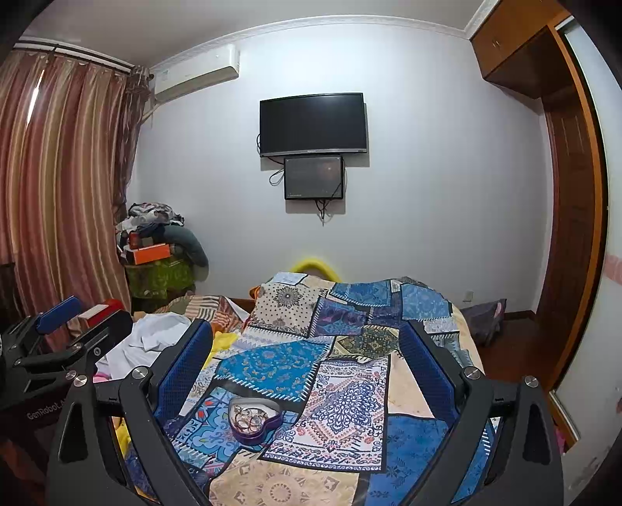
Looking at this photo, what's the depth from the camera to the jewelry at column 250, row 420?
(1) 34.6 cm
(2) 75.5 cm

(1)

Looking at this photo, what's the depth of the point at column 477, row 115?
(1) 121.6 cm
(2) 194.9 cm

(1)

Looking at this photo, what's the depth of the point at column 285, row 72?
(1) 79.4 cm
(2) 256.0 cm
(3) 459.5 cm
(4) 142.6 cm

(4)

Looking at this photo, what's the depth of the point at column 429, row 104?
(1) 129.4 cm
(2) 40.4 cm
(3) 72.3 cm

(1)

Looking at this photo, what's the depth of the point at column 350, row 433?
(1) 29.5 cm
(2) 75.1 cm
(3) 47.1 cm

(1)

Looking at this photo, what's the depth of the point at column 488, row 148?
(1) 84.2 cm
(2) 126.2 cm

(2)

